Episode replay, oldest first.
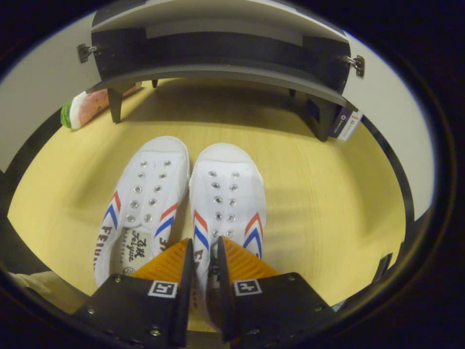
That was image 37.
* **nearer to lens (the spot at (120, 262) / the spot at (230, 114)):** The spot at (120, 262)
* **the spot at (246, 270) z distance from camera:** 3 in
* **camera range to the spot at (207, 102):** 13 in
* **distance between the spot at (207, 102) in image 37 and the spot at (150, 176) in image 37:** 10 in
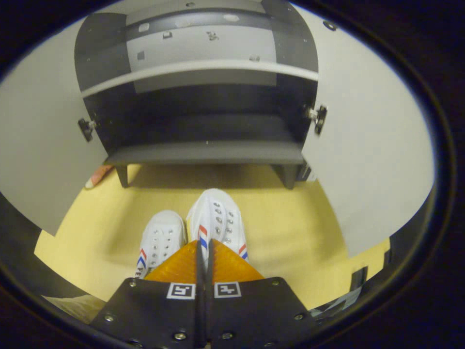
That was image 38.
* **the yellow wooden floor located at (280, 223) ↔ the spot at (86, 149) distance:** 18 in
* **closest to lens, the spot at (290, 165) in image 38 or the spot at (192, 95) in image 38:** The spot at (290, 165) in image 38
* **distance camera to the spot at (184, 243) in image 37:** 5 in
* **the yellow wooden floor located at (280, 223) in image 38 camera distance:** 12 in
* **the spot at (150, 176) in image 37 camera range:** 6 in
